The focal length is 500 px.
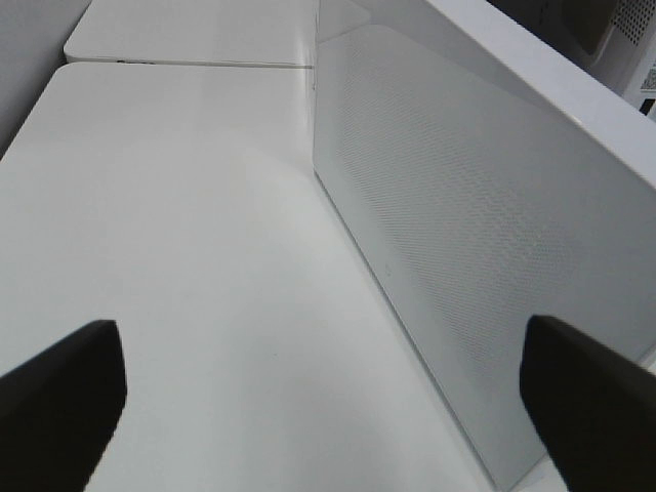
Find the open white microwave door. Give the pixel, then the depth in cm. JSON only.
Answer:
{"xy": [461, 236], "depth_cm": 28.9}

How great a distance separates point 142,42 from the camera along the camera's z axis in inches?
28.30

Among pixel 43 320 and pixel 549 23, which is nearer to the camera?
pixel 43 320

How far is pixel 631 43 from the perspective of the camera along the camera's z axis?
42.4cm

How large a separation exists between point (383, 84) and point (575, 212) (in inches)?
6.55

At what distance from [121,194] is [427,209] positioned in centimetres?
33.3

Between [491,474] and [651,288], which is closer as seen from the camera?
[651,288]

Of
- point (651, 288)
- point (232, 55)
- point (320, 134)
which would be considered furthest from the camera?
point (232, 55)

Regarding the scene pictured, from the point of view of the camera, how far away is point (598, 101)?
0.20 metres

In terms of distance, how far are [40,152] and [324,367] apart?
39.4 cm

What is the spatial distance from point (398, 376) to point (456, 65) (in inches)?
9.34

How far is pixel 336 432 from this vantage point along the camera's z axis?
0.36 meters

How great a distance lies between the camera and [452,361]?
0.35 m

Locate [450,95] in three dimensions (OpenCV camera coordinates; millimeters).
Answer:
(64, -66, 263)

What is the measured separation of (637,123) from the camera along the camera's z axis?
0.19 meters

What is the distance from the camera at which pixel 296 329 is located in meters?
0.41

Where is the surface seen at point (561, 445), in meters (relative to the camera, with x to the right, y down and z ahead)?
(0.049, 0.046, 0.106)

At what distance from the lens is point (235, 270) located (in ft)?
1.48
